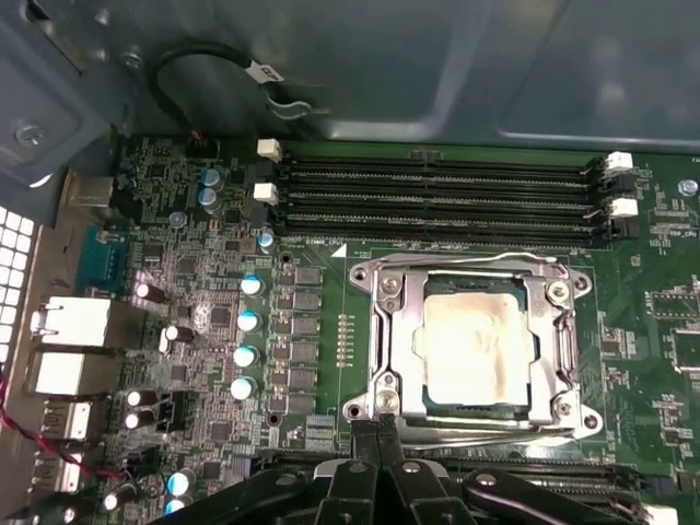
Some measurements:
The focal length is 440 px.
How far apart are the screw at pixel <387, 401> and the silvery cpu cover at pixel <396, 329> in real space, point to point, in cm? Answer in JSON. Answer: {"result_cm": 3}
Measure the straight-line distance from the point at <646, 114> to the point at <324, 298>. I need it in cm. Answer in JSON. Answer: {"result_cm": 15}
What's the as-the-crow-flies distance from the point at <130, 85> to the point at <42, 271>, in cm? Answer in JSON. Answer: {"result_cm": 7}
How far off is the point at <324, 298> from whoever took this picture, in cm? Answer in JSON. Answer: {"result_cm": 18}
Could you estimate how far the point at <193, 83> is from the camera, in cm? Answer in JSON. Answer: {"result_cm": 16}
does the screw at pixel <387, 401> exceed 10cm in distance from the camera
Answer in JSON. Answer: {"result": true}
